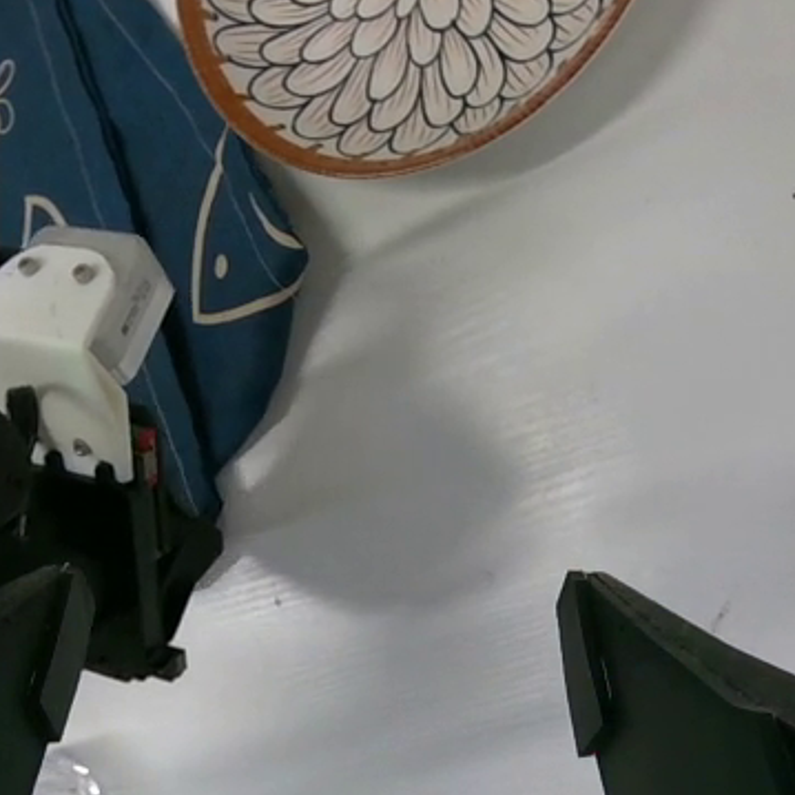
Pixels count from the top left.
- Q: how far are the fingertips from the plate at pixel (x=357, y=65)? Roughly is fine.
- Around 30 cm
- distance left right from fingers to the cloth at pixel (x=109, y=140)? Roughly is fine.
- Left: 12 cm
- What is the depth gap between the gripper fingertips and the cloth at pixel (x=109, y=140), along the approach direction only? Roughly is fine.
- Around 32 cm
